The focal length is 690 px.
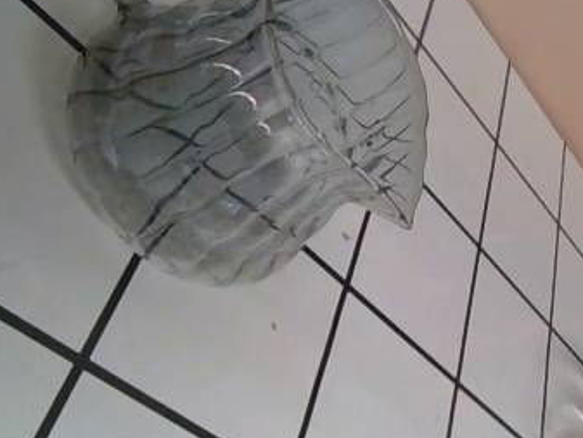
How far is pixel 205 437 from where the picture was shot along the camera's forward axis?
0.254m

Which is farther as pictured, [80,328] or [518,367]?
[518,367]

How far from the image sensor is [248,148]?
0.694 feet

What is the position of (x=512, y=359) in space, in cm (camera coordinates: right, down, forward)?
(14.4, 9.1, 42.9)

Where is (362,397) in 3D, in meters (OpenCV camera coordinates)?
(0.034, 0.084, 0.319)

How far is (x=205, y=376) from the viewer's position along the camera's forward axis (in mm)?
262

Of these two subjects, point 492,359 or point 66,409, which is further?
point 492,359

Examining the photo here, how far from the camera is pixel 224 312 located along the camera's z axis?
10.90 inches

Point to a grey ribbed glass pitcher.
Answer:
(243, 113)

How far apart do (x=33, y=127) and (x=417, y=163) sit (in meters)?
0.130

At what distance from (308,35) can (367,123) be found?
0.039m

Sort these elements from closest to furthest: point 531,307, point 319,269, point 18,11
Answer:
point 18,11 → point 319,269 → point 531,307

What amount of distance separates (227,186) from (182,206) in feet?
0.058

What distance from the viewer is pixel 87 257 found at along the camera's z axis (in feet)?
0.800

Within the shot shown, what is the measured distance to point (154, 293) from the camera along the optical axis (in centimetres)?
25.8

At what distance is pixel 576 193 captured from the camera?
0.587 metres

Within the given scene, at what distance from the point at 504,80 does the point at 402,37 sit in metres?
0.322

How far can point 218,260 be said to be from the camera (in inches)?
9.59
